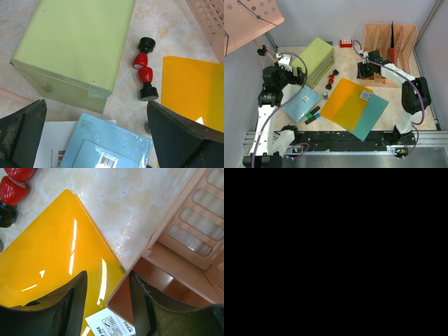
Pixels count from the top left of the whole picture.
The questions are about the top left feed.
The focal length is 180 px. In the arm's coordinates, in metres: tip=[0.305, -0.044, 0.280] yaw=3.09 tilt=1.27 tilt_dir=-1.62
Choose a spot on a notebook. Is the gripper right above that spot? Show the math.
Notebook: pixel (111, 151)
Where the gripper would land: (95, 134)
Offset right in the image ≈ 0.029 m
Offset up in the image ≈ -0.031 m
Image right, in the arm's axes = (cos(yaw), sin(yaw)) = (cos(3.09), sin(3.09)) = (-0.999, 0.052)
Image up, in the arm's axes = (-sin(yaw), cos(yaw)) = (-0.052, -0.999)
Move = offset right × image right + offset up × image up = 0.029 × (-0.999, 0.052) + (-0.031) × (-0.052, -0.999) = (-0.027, 0.032) m
New position = tip + move = (0.305, -0.044) + (-0.027, 0.032) = (0.278, -0.012) m
Distance to move = √((-0.027)² + 0.032²) = 0.042 m
Lined up (within 0.02 m)? 0.042 ≥ 0.02, so no
